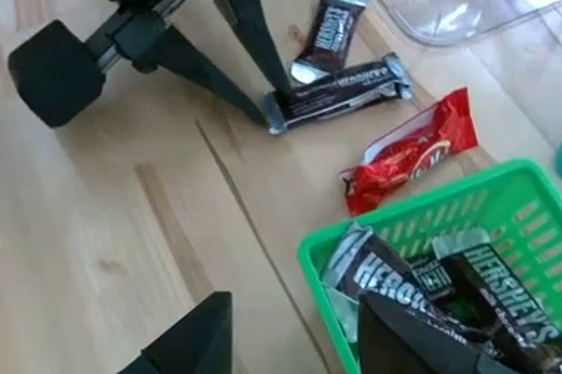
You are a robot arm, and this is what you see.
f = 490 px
(1) The green basket at pixel (505, 201) doesn't move. Which direction in the frame, up or down, does the red candy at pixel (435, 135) have to travel to reach it?
(A) up
(B) down
Solution: B
(2) Can you say whether moving the gripper left would take it toward the red candy?
(A) Yes
(B) No
Solution: B
(3) In the camera image, which side of the green basket at pixel (505, 201) is the hand on: right or left?
(A) right
(B) left
Solution: B
